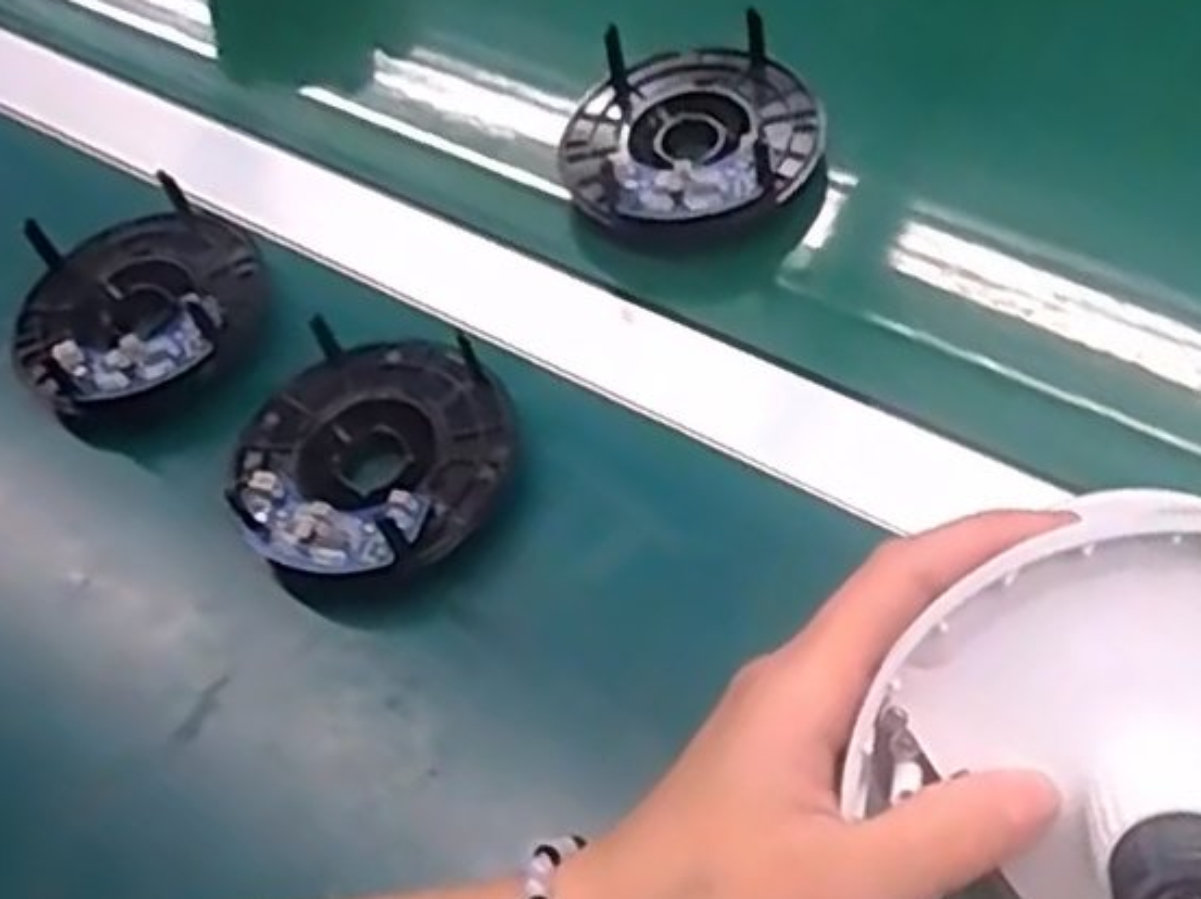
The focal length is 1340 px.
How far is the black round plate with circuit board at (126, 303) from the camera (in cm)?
53.6
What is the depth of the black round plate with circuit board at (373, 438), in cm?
47.6
